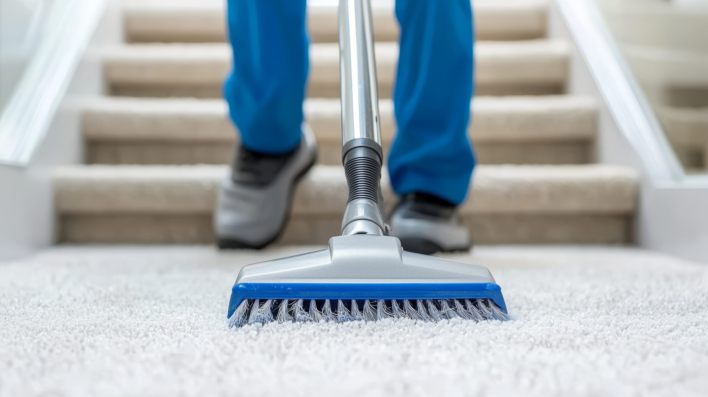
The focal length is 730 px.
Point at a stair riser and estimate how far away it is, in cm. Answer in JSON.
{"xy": [333, 227], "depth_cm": 117.3}
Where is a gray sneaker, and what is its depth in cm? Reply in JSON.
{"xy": [260, 195], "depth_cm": 108.6}
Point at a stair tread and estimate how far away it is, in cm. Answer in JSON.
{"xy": [334, 189], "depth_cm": 116.0}
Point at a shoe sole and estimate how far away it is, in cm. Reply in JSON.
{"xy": [282, 225], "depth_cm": 110.5}
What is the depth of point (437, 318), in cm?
66.6
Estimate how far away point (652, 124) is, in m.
1.188
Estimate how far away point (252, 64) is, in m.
1.003
